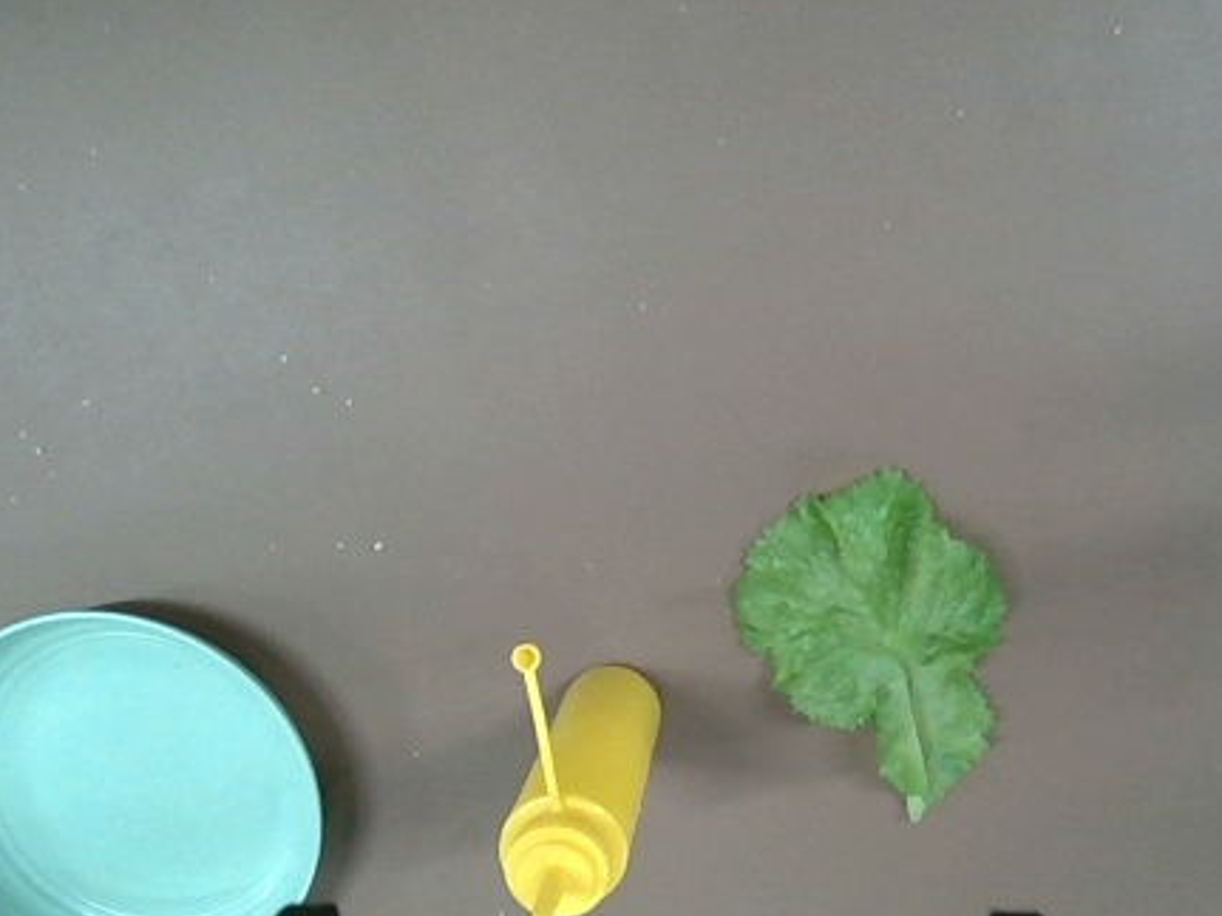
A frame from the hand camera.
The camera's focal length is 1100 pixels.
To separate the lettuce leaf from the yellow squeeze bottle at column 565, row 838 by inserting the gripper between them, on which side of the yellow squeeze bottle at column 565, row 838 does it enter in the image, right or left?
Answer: right
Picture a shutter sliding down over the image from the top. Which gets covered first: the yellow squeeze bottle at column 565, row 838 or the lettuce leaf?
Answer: the lettuce leaf
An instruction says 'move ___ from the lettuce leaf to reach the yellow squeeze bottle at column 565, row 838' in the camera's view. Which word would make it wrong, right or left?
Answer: right
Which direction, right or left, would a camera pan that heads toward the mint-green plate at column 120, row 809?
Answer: left
